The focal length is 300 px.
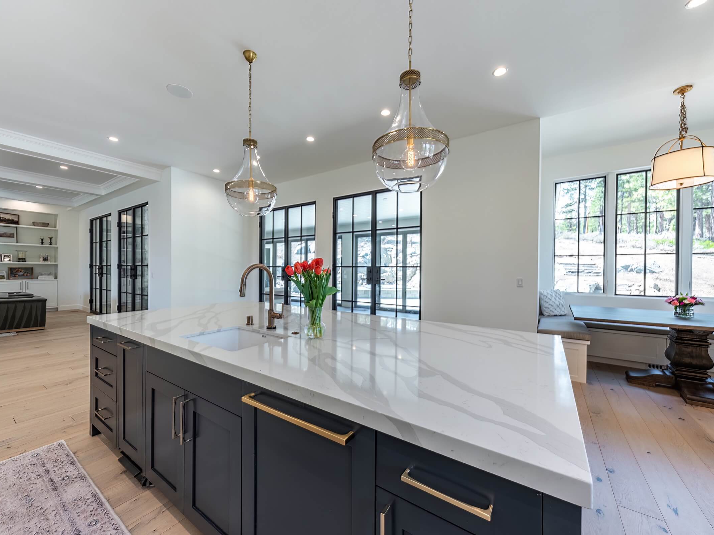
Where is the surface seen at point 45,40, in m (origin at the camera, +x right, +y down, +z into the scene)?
(-2.26, -1.65, 2.09)

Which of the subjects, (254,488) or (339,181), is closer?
(254,488)

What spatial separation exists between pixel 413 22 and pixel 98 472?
3427mm

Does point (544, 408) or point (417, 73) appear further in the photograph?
point (417, 73)

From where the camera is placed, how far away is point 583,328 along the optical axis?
11.3ft

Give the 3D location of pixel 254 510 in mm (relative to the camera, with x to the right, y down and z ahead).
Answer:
(-363, 847, 1040)

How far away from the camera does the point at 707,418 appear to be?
261 centimetres

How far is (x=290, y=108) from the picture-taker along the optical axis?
3.10 m

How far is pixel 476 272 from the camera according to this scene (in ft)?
12.3

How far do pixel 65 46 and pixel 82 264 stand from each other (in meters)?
8.11

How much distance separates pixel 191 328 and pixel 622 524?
2.38 m

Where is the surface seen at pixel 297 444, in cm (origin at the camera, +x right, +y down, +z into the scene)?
(-18, 54, 91)

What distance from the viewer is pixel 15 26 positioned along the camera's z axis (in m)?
1.97

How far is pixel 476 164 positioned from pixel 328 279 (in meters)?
3.11

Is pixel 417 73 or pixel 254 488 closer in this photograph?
pixel 254 488

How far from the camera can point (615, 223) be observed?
456 cm

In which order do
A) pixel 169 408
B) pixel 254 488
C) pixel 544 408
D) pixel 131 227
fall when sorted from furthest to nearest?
1. pixel 131 227
2. pixel 169 408
3. pixel 254 488
4. pixel 544 408

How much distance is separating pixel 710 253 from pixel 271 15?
564 centimetres

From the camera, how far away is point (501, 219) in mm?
3574

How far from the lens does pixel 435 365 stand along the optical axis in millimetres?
1055

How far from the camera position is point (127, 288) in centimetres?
596

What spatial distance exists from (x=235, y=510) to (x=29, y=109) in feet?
14.2

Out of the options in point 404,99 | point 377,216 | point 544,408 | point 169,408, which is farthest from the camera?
point 377,216
